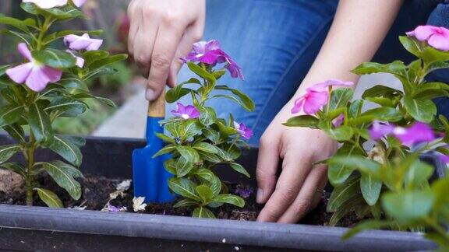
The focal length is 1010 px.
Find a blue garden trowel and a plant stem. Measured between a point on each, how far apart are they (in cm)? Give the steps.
Blue garden trowel: pixel (150, 165), depth ≈ 130.3 cm
Plant stem: pixel (30, 168), depth ≈ 123.9 cm
Difference in the image plane ≈ 14.2 cm
Depth difference = 130.3 - 123.9 = 6.4 cm
Total distance = √(difference in the image plane² + depth difference²) = √(14.2² + 6.4²) = 15.6 cm
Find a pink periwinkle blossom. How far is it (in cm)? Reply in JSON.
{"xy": [403, 132], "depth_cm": 89.3}
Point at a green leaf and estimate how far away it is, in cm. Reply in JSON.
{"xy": [381, 68], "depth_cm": 110.6}
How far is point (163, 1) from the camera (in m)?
1.309
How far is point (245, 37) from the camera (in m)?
1.684
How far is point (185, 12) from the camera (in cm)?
130.9
